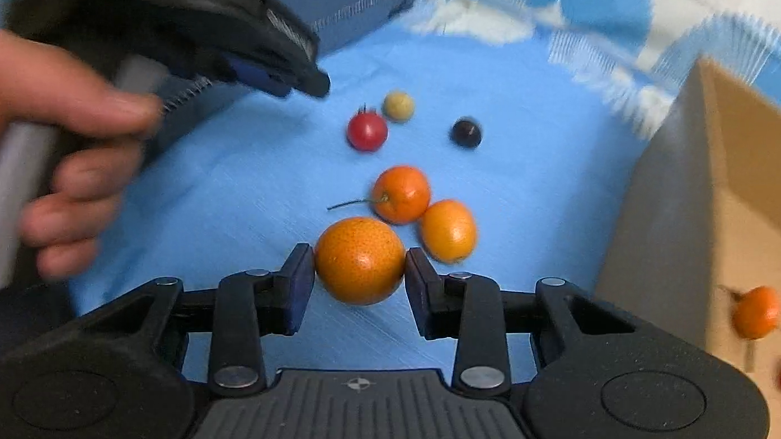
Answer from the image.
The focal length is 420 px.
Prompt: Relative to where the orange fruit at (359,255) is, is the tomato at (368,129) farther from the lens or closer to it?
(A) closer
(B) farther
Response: B

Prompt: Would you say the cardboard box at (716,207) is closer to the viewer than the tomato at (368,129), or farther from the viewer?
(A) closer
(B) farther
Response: A

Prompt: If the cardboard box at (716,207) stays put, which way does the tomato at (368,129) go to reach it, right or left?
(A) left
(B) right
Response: B

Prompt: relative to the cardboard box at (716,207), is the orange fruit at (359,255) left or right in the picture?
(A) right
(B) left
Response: B

